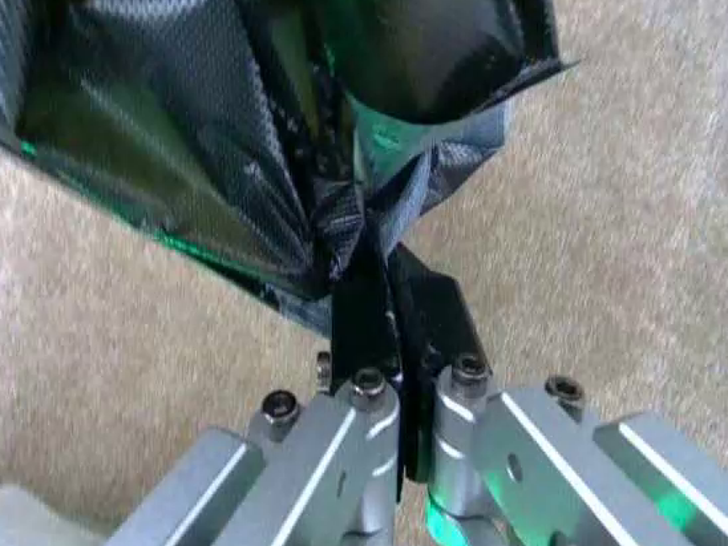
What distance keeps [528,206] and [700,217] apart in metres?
0.147

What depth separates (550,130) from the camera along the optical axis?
1.275ft

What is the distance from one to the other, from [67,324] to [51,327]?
0.013 meters

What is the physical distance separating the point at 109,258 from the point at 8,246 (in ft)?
0.300

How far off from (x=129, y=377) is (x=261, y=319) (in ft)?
0.369

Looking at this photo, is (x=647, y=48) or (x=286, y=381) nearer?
(x=286, y=381)

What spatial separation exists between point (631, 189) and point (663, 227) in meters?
0.035

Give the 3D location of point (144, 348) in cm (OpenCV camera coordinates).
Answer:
(-18.1, 4.7, 34.5)

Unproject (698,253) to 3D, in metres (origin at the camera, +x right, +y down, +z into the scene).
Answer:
(0.280, -0.013, 0.374)

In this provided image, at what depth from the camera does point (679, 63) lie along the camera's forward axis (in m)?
0.404

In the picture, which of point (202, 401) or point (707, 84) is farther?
point (707, 84)

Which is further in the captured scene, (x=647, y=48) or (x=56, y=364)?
(x=647, y=48)

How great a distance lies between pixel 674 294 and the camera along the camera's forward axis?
0.368m

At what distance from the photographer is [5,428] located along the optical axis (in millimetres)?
333

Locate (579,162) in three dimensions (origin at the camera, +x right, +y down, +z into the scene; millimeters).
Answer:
(188, -72, 385)

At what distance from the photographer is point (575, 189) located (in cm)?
38.1

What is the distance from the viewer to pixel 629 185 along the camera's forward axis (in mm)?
383

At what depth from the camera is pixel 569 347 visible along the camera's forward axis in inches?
14.08

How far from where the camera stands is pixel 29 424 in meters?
0.334

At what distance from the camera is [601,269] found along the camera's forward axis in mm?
370

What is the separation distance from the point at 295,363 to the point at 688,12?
434 mm
